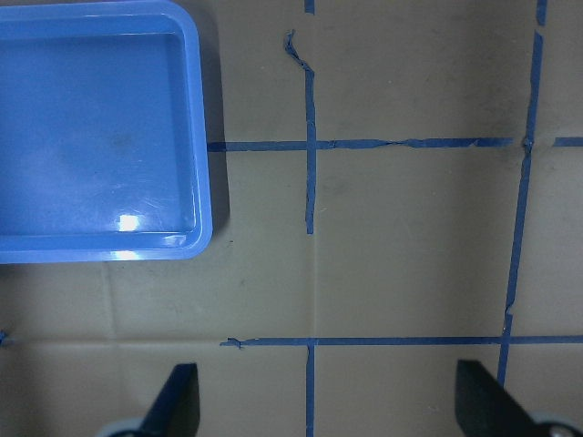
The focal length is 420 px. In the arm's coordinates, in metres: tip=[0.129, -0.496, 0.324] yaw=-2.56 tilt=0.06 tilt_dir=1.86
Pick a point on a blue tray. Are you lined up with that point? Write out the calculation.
Blue tray: pixel (104, 172)
Going straight down, the gripper lands at: (309, 220)
Offset right in the image ≈ -0.230 m
Offset up in the image ≈ 0.060 m
Image right, in the arm's axes = (cos(yaw), sin(yaw)) = (cos(-2.56), sin(-2.56)) = (-0.836, -0.549)
Image up, in the arm's axes = (-sin(yaw), cos(yaw)) = (0.549, -0.836)
Move = offset right × image right + offset up × image up = -0.230 × (-0.836, -0.549) + 0.060 × (0.549, -0.836) = (0.225, 0.076) m
Target = tip + move = (0.129, -0.496) + (0.225, 0.076) = (0.354, -0.420) m
Distance to move = √(0.225² + 0.076²) = 0.237 m
Lined up (within 0.02 m)? 0.237 ≥ 0.02, so no
